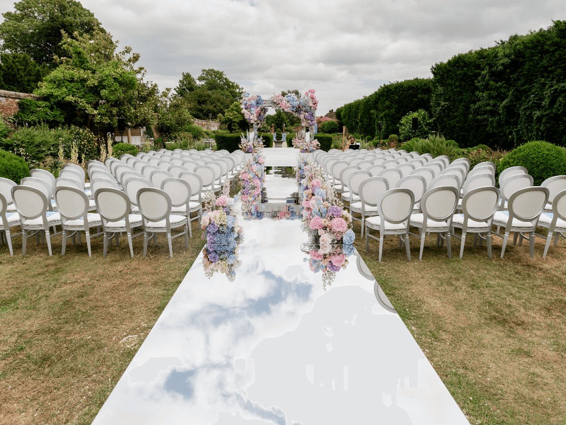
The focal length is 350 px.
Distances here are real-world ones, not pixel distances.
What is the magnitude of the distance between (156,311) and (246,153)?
8239mm

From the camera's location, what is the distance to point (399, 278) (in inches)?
165

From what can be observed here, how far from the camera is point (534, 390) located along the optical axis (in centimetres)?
236

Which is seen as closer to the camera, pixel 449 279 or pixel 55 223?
pixel 449 279

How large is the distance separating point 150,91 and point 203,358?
19.3 meters

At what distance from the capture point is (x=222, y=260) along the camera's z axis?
401 centimetres

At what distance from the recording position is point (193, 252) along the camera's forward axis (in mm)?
5129

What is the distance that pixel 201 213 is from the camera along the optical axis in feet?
21.8

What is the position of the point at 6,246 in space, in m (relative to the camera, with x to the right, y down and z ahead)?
(-4.38, 0.54, 5.41)

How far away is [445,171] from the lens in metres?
6.37

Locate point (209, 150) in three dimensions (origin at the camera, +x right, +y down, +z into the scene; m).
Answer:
(-2.61, -2.20, 12.28)

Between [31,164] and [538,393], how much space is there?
12502 mm

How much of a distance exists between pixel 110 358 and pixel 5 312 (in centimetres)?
162

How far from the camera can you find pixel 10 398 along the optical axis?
2.27 meters

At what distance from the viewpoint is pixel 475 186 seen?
5.81 metres

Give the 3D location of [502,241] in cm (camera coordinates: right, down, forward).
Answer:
(344, 45, 549)

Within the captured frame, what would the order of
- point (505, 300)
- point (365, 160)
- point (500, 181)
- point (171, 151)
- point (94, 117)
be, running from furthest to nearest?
1. point (94, 117)
2. point (171, 151)
3. point (365, 160)
4. point (500, 181)
5. point (505, 300)

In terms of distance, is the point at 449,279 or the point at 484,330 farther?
the point at 449,279

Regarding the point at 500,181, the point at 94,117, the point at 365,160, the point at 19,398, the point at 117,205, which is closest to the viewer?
the point at 19,398

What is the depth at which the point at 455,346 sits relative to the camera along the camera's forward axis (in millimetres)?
2838

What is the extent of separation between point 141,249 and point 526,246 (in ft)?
19.2

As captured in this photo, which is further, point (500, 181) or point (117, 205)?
point (500, 181)

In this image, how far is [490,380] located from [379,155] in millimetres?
7838
